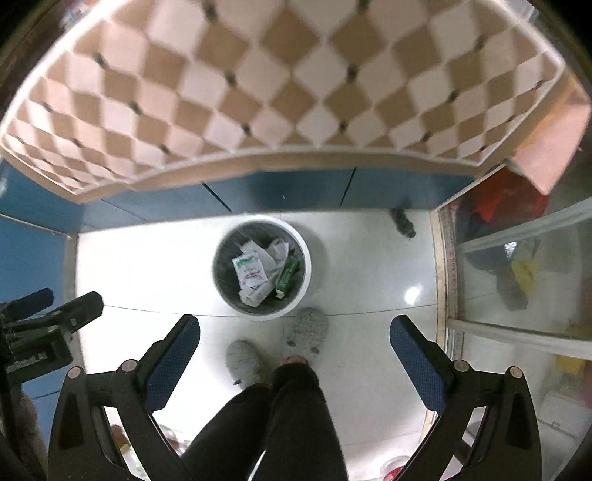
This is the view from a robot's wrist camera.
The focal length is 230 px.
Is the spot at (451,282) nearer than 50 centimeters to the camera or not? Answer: Nope
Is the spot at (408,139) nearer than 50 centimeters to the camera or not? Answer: Yep
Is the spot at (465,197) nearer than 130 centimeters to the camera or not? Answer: Yep
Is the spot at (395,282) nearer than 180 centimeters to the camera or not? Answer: Yep
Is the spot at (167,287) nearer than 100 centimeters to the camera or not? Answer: Yep
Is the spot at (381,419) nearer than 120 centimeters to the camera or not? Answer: Yep
